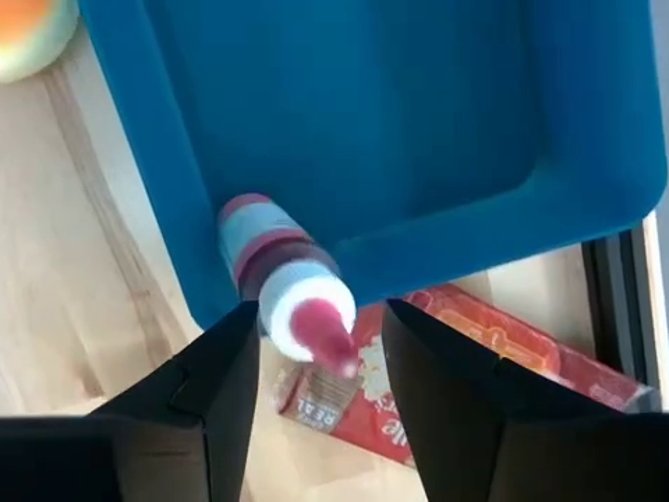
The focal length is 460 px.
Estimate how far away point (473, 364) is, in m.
0.073
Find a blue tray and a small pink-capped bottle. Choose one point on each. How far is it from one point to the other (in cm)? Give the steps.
Blue tray: at (403, 127), depth ≈ 22.5 cm
Small pink-capped bottle: at (289, 280), depth ≈ 13.1 cm
Gap in the image plane ≈ 9.0 cm
Depth gap = 22.5 − 13.1 = 9.4 cm
Total distance = √(gap in the image plane² + depth gap²) = √(9.0² + 9.4²) = 13.0 cm
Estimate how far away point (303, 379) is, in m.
0.251
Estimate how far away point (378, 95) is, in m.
0.221
